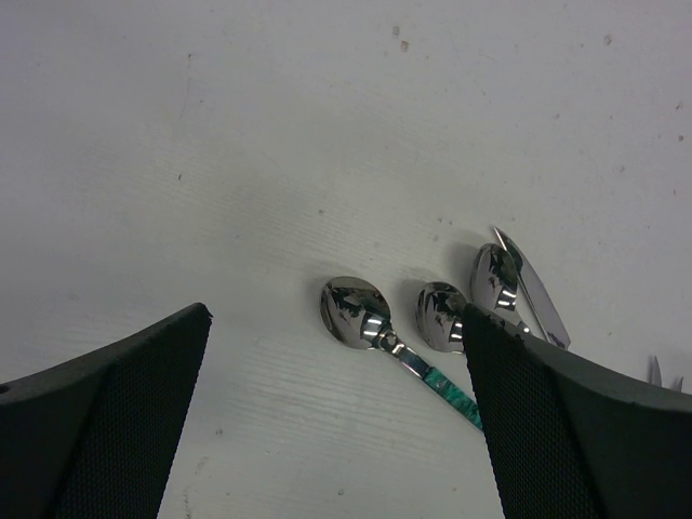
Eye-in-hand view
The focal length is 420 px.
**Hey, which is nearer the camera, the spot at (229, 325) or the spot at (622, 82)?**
The spot at (229, 325).

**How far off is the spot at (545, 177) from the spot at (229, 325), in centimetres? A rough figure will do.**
26 cm.

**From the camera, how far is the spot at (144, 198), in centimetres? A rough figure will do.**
25 cm.

